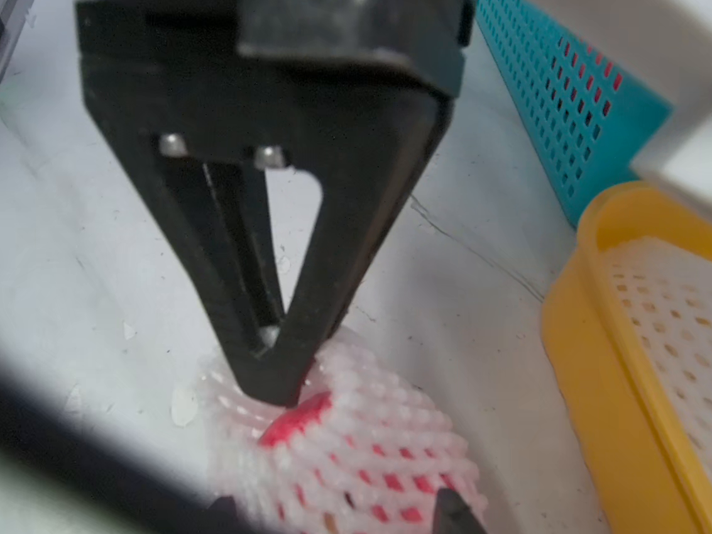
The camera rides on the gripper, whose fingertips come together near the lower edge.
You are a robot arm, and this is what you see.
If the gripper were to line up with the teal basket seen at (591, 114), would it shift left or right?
right
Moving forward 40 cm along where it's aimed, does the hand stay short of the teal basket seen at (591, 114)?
no
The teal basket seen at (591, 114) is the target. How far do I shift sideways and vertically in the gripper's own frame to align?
right: 13.9 cm and up: 5.8 cm
